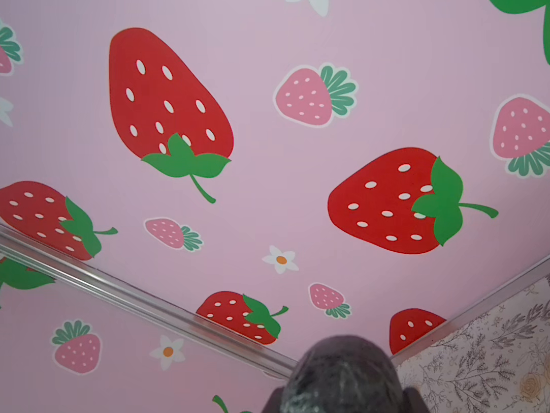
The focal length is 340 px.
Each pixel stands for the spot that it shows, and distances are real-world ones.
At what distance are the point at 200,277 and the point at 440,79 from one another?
1.765 feet

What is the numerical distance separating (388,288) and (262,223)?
0.23m

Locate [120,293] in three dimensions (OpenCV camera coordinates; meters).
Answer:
(-0.296, 0.164, 0.766)

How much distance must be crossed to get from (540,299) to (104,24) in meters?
0.60

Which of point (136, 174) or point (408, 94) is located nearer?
point (408, 94)

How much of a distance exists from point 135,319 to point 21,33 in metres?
0.49

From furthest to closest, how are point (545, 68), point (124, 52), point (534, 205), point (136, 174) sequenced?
point (136, 174) > point (124, 52) > point (534, 205) > point (545, 68)

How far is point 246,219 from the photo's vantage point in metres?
0.56

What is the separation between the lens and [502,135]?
338mm

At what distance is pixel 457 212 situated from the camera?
41.7cm

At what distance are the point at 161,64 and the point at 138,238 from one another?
327 mm

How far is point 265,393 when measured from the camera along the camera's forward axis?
754 millimetres

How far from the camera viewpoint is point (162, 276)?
72.9cm

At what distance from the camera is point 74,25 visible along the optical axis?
1.489ft

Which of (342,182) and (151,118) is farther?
(151,118)

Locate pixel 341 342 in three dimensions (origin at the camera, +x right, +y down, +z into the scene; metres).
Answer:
(0.017, 0.031, 0.082)

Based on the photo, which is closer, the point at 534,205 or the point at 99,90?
the point at 534,205

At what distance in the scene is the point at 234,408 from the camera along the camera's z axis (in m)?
0.72

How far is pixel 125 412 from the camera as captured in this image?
0.67 metres

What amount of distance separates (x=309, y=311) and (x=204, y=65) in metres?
0.44

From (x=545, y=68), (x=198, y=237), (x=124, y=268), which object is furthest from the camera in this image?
(x=124, y=268)

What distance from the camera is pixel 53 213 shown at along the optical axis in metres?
0.70

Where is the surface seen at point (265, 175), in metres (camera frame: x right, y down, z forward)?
(-0.008, -0.040, 0.494)
